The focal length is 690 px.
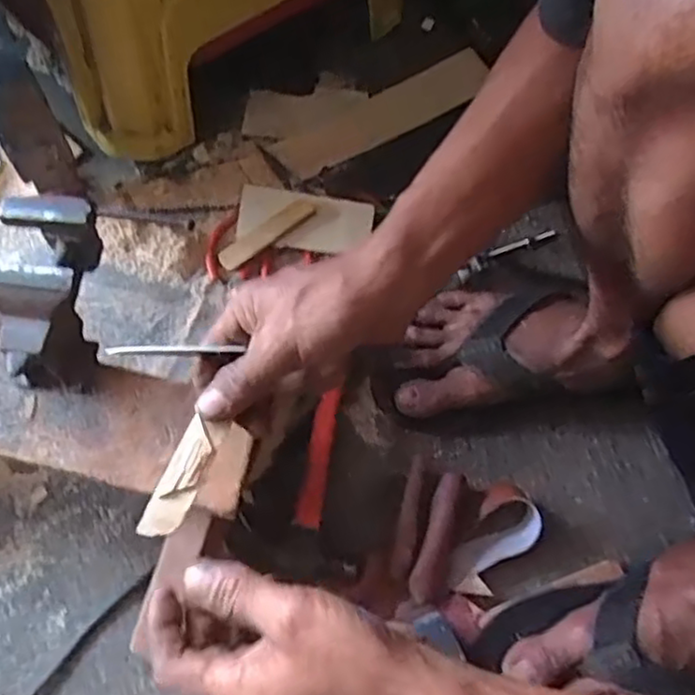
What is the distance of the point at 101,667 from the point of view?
20.22 inches

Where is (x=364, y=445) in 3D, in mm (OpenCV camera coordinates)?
(14, 84, 599)

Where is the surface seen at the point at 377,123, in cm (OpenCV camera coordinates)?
(2.9, -22.8, 69.7)

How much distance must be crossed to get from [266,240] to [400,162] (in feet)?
0.515

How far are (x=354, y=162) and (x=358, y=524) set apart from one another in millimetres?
344

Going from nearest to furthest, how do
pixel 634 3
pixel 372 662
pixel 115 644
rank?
pixel 634 3, pixel 372 662, pixel 115 644

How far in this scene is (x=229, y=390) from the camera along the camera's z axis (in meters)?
0.389

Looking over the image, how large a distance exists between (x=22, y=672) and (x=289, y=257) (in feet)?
1.329

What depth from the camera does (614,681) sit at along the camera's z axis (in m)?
0.501

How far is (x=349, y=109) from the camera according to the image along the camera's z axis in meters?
0.701

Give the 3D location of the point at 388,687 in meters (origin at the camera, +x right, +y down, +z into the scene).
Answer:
(0.017, 0.150, 0.309)

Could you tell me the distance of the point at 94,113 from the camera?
635 mm

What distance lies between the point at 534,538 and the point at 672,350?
0.197 meters

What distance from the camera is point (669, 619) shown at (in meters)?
0.499

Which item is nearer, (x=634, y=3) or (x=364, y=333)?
(x=634, y=3)

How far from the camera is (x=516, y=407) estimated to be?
0.615 m

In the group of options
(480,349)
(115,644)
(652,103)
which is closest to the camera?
(652,103)

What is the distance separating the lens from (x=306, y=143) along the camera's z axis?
0.685 metres

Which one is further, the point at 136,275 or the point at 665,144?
the point at 136,275

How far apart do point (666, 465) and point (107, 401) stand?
0.475 meters

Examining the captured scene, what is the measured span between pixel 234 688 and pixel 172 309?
37.3 cm

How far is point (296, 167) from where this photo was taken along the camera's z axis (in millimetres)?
671

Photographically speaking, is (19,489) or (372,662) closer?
(372,662)
